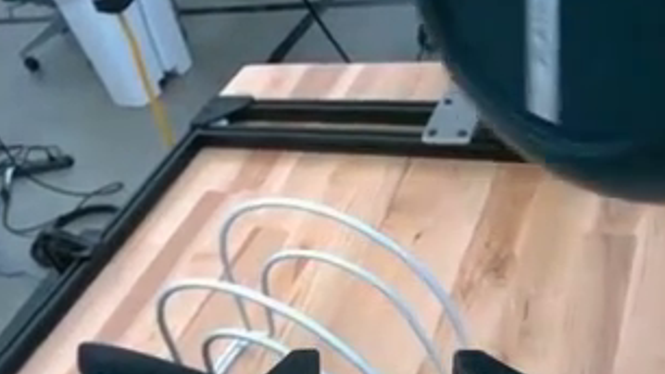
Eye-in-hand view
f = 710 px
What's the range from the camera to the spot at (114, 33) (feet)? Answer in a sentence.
Measured from the camera, the spot at (114, 33) is 9.1 ft away.
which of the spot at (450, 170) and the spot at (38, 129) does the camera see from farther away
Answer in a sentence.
Of the two, the spot at (450, 170) and the spot at (38, 129), the farther is the spot at (38, 129).
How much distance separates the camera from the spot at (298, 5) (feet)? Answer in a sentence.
The range from the camera to the spot at (298, 5) is 11.0 ft.
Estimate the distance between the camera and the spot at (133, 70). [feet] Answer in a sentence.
The camera is separated from the spot at (133, 70) by 9.5 ft.
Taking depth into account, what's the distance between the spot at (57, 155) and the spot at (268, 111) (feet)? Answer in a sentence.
A string stretched from the spot at (57, 155) to the spot at (268, 111) would measure 7.0 ft.
